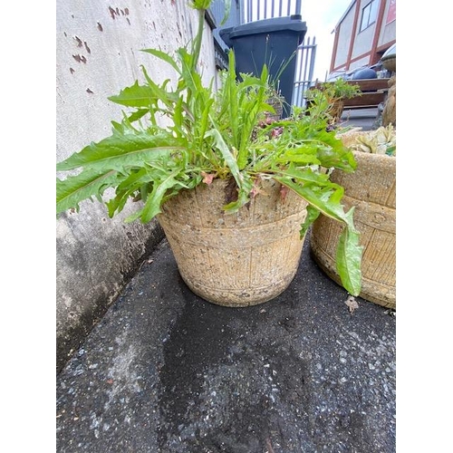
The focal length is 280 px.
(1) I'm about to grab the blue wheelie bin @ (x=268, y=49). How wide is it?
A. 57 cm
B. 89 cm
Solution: A
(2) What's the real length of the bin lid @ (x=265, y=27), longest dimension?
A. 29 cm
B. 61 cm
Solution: B
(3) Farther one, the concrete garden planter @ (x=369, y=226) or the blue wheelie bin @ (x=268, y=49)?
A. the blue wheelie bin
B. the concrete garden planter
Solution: A
